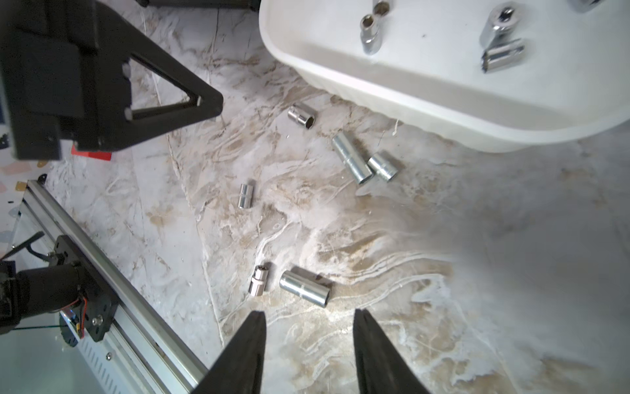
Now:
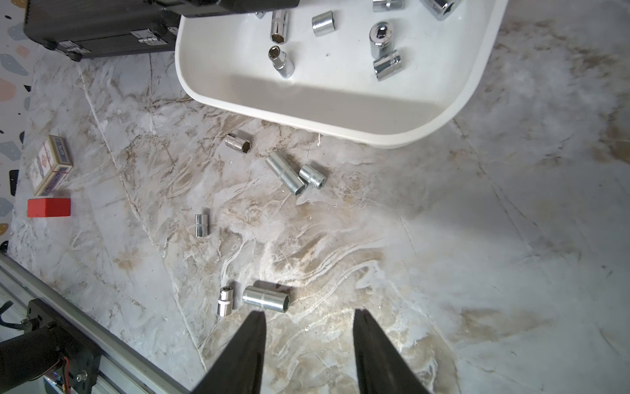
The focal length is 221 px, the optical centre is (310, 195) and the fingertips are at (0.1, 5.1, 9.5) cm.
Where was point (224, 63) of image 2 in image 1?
[302, 29]
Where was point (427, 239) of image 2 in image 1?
[511, 264]
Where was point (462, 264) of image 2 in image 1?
[554, 303]
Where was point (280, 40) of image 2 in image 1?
[384, 10]
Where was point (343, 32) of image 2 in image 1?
[450, 12]
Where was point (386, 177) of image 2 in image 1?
[472, 184]
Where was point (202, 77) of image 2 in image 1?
[280, 36]
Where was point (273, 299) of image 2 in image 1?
[314, 291]
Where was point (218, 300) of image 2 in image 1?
[252, 278]
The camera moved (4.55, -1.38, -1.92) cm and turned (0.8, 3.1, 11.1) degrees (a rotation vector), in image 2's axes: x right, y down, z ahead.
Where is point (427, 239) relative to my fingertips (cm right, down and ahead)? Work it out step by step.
In image 1: (511, 264)
Lens distortion: small
Corrected for the turn = (511, 264) rotated by (-0.8, -3.1, -11.1) degrees = (500, 227)
Shift in x = 500 - 427 = 73 px
Pixels from centre = 500 - 310 = 190 px
Depth = (focal length · move right - pixels from centre · move ahead) / shift = (221 · 4.55 - 190 · (-1.92)) / 73 = (1005.55 - (-364.8)) / 73 = 1370.35 / 73 = 18.8 cm
Right of the camera ≈ 9.9 cm
Down from the camera ≈ 3.5 cm
Offset = (right, down, depth) - fingertips = (9.9, 3.5, 18.8) - (0.1, 5.1, 9.5) = (9.8, -1.6, 9.3) cm
If I closed now, would that point be between the fingertips? no
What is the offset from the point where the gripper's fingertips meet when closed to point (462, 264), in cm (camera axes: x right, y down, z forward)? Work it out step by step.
In image 1: (554, 303)
Lens distortion: small
Corrected for the turn = (554, 303) rotated by (-0.8, -3.1, -11.1) degrees = (545, 255)
Shift in x = 545 - 462 = 83 px
Pixels from centre = 545 - 310 = 235 px
Depth = (focal length · move right - pixels from centre · move ahead) / shift = (221 · 4.55 - 235 · (-1.92)) / 83 = (1005.55 - (-451.2)) / 83 = 1456.75 / 83 = 17.6 cm
Right of the camera ≈ 12.2 cm
Down from the camera ≈ 5.1 cm
Offset = (right, down, depth) - fingertips = (12.2, 5.1, 17.6) - (0.1, 5.1, 9.5) = (12.1, 0.0, 8.1) cm
If I closed now, would that point be between the fingertips? no
